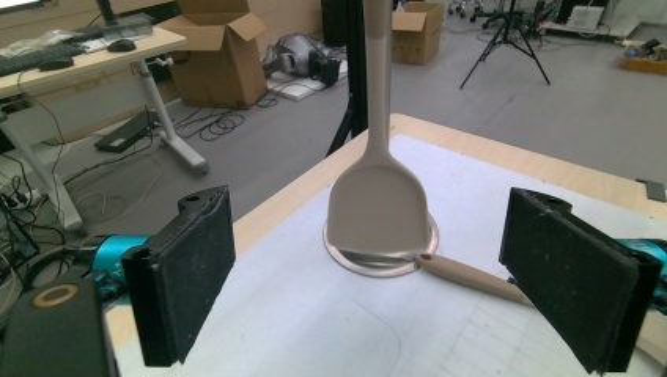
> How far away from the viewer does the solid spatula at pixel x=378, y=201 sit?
0.314 m.
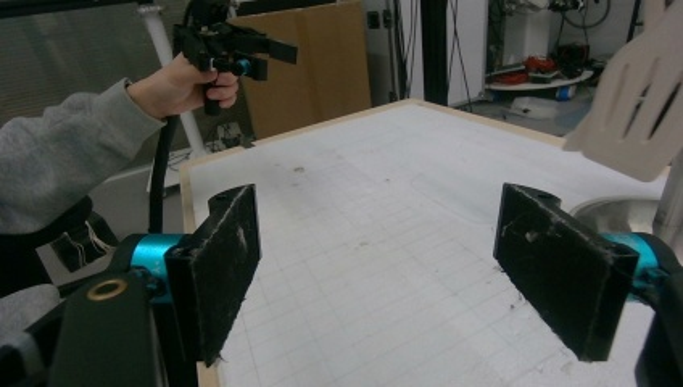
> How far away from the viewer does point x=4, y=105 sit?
2.180 m.
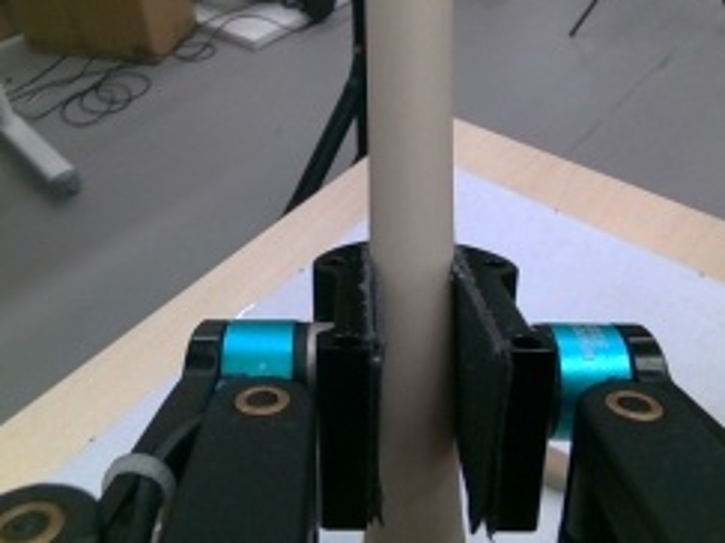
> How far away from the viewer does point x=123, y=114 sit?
1.901 m.
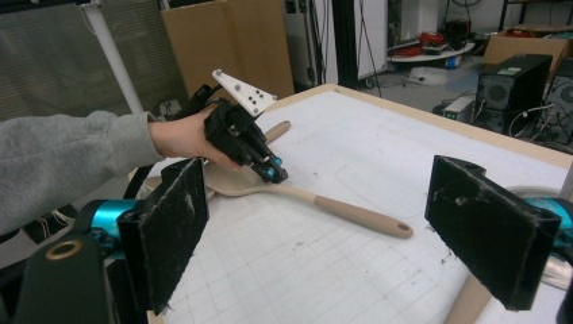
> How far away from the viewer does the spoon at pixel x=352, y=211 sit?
0.359 m.
